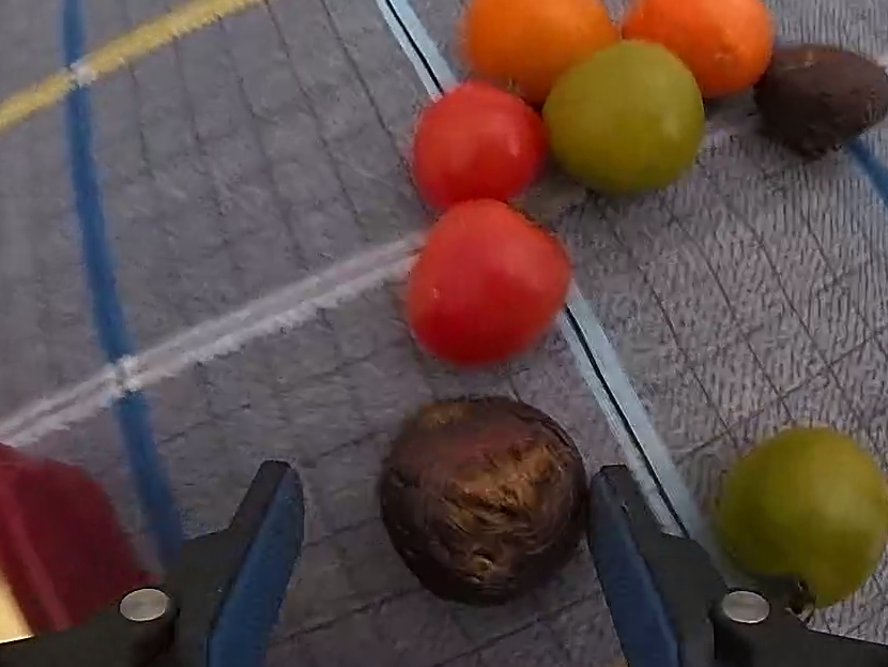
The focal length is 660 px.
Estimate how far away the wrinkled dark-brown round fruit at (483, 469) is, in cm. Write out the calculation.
Physical span ≈ 3.9 cm
Edge pixels: (483, 397), (483, 603)
Span in pixels = 603 - 397 = 206 px
Depth = focal length × physical span / span in pixels = 660 × 3.9 / 206 = 12.5 cm
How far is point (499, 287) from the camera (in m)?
0.123
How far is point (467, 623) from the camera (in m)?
0.123
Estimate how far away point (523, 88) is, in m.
0.150
